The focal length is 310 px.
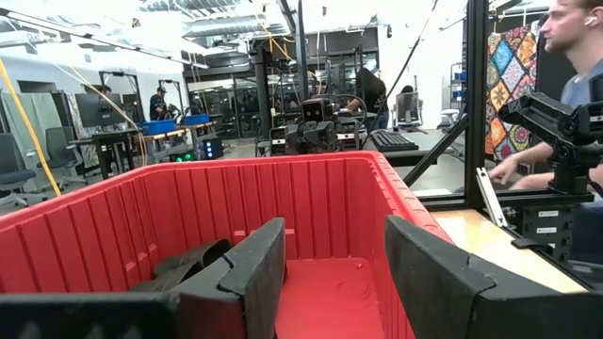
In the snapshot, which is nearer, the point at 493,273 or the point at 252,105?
the point at 493,273

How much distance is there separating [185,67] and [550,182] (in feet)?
20.534

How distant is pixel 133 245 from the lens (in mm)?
519

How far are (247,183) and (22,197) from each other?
5368 mm

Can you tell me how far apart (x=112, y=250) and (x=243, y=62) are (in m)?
5.961

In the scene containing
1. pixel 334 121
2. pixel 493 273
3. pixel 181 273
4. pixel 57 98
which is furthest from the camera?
pixel 57 98

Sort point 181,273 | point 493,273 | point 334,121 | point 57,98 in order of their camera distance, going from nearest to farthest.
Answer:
point 493,273 < point 181,273 < point 334,121 < point 57,98

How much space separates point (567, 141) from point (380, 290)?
1.848 feet

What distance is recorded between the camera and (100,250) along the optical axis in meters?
0.446

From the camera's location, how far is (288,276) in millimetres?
530

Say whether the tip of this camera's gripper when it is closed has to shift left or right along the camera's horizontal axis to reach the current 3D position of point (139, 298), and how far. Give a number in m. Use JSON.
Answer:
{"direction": "left", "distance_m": 0.029}

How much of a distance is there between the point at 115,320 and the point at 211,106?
6.227 m

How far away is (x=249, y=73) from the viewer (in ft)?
19.322

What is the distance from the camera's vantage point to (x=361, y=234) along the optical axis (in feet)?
1.766

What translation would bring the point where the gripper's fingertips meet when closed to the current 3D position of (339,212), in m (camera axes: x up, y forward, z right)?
(-0.053, 0.444, 0.055)

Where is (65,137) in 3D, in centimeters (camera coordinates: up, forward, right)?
(54.8, 476.5, -376.6)

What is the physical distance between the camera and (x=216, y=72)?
590.1 centimetres

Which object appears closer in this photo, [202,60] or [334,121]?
[334,121]

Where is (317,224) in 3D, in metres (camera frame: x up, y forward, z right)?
(-0.096, 0.563, 0.024)

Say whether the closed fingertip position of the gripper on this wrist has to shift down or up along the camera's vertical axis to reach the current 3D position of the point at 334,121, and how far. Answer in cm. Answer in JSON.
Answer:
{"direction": "up", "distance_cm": 13.2}

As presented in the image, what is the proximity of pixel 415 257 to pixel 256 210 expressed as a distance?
0.505 m

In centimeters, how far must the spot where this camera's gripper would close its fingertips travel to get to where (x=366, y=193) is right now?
39.8

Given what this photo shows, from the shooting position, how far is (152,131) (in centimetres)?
456.8

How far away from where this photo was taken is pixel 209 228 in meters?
0.589

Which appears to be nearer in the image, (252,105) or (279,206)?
(279,206)

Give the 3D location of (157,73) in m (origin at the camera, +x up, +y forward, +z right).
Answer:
(1.861, 5.710, -2.753)

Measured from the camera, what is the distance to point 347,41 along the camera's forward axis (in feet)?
18.630
